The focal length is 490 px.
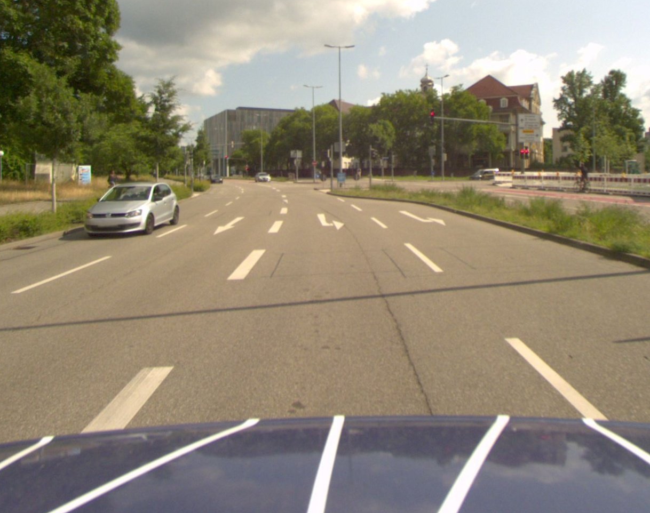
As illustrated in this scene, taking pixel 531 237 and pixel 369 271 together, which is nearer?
pixel 369 271

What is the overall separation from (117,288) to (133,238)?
6.46 metres

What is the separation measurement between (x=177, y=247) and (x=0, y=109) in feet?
58.5

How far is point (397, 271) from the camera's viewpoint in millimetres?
8201

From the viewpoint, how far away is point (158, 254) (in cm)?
1095

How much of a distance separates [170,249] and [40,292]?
398 cm

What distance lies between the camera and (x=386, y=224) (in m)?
15.0

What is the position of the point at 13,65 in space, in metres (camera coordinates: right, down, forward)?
(-12.80, -7.80, 19.27)

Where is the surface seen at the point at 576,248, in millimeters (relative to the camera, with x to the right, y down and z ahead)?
(4769, -174, 9188)

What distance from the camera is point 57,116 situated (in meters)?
14.9

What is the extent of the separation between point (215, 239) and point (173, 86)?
645 inches

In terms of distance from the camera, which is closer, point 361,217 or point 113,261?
point 113,261

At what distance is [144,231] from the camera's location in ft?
43.8

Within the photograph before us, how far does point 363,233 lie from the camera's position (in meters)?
13.0

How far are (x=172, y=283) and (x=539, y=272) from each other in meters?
5.81

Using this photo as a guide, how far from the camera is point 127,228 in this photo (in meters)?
12.8

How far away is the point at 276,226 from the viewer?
50.4 ft

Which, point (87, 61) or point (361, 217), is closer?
point (361, 217)

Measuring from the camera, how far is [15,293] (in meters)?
7.80

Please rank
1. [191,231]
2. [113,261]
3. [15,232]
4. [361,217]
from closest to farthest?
1. [113,261]
2. [15,232]
3. [191,231]
4. [361,217]

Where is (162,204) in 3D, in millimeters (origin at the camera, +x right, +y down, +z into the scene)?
(-4847, -1598, 14610)

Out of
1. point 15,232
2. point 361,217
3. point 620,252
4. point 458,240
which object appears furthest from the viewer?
point 361,217

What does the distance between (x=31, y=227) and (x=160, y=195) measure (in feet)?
11.3
